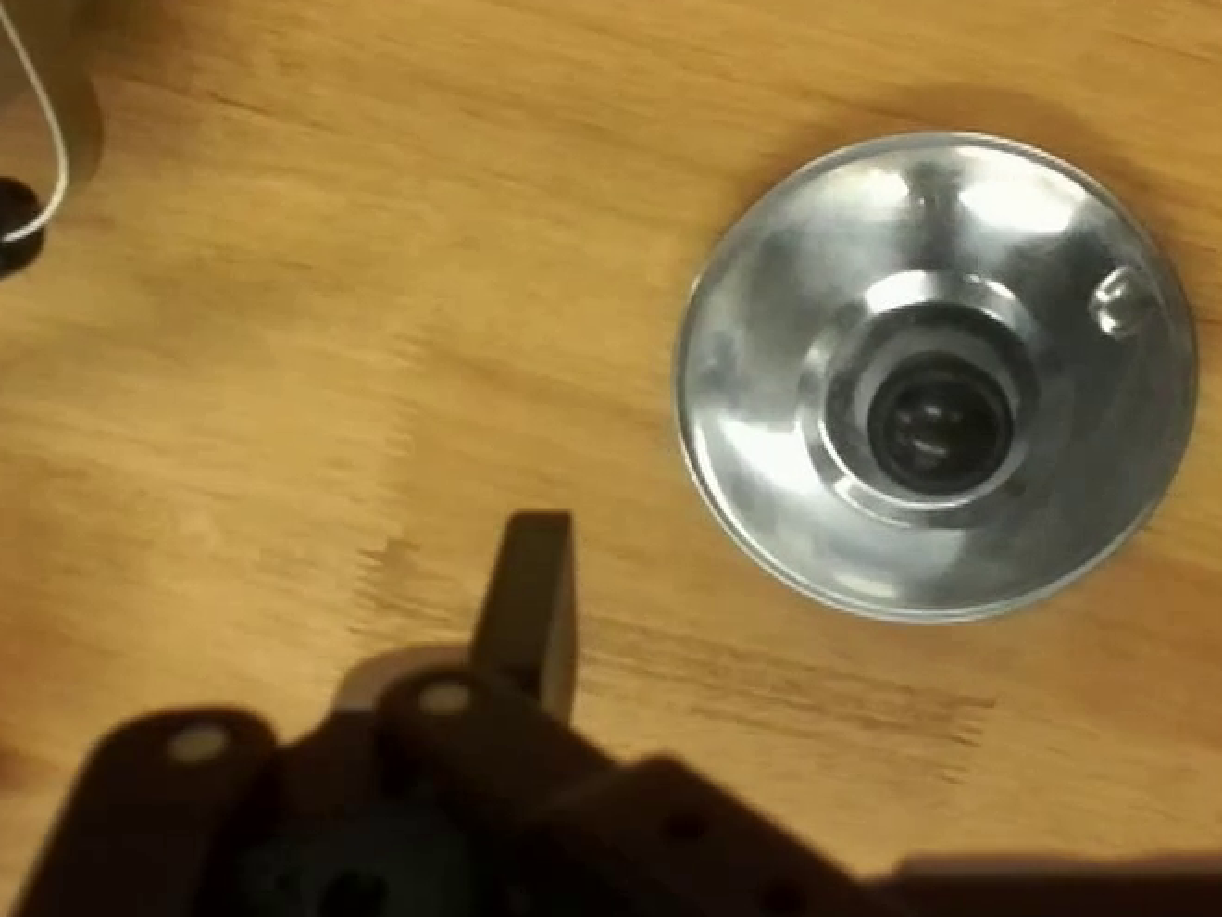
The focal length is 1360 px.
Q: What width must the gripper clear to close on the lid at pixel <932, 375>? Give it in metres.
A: 0.095
